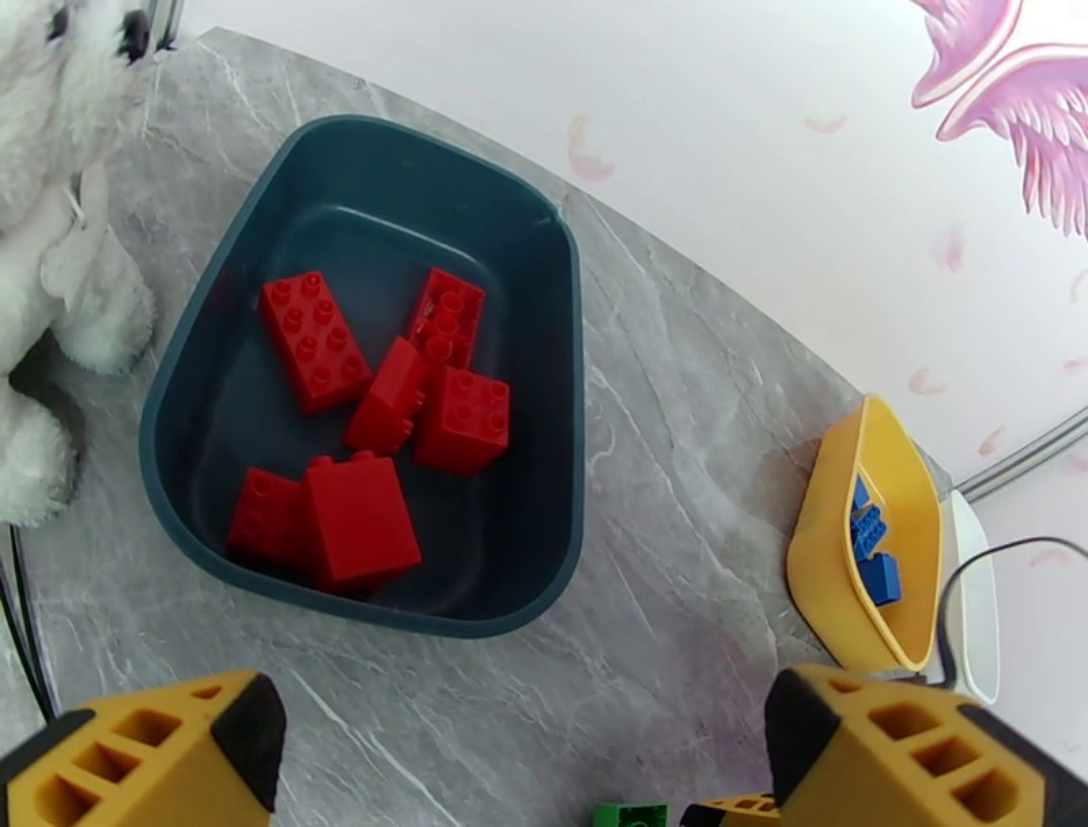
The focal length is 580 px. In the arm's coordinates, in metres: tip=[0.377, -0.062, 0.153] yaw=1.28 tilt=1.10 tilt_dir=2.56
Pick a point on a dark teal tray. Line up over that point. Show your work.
Dark teal tray: pixel (367, 201)
Spot straight below the gripper: (348, 711)
Error right in the picture ≈ -0.037 m, ignoring height (the point only appears right of the landing spot because of the viewpoint)
Error up in the picture ≈ 0.261 m
Picture right, in the arm's axes = (cos(yaw), sin(yaw)) = (cos(1.28), sin(1.28)) = (0.287, 0.958)
Picture up, in the arm's axes = (-sin(yaw), cos(yaw)) = (-0.958, 0.287)
Move = error right × picture right + error up × picture up = -0.037 × (0.287, 0.958) + 0.261 × (-0.958, 0.287) = (-0.261, 0.039) m
Goal = tip + move = (0.377, -0.062) + (-0.261, 0.039) = (0.116, -0.023) m
Distance to move = √((-0.261)² + 0.039²) = 0.264 m
Lined up to begin with (within 0.02 m)? 0.264 ≥ 0.02, so no
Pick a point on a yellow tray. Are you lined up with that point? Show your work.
Yellow tray: pixel (856, 630)
Spot straight below the gripper: (348, 711)
Error right in the picture ≈ 0.319 m
Error up in the picture ≈ 0.042 m
Picture right, in the arm's axes = (cos(yaw), sin(yaw)) = (cos(1.28), sin(1.28)) = (0.287, 0.958)
Picture up, in the arm's axes = (-sin(yaw), cos(yaw)) = (-0.958, 0.287)
Move = error right × picture right + error up × picture up = 0.319 × (0.287, 0.958) + 0.042 × (-0.958, 0.287) = (0.051, 0.318) m
Goal = tip + move = (0.377, -0.062) + (0.051, 0.318) = (0.428, 0.256) m
Distance to move = √(0.051² + 0.318²) = 0.322 m
Lined up (within 0.02 m)? 0.322 ≥ 0.02, so no
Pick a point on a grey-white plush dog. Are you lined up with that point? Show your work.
Grey-white plush dog: pixel (74, 250)
Spot straight below the gripper: (348, 711)
Error right in the picture ≈ -0.140 m
Error up in the picture ≈ 0.113 m
Picture right, in the arm's axes = (cos(yaw), sin(yaw)) = (cos(1.28), sin(1.28)) = (0.287, 0.958)
Picture up, in the arm's axes = (-sin(yaw), cos(yaw)) = (-0.958, 0.287)
Move = error right × picture right + error up × picture up = -0.140 × (0.287, 0.958) + 0.113 × (-0.958, 0.287) = (-0.148, -0.102) m
Goal = tip + move = (0.377, -0.062) + (-0.148, -0.102) = (0.229, -0.164) m
Distance to move = √((-0.148)² + (-0.102)²) = 0.180 m
Lined up (within 0.02 m)? 0.180 ≥ 0.02, so no
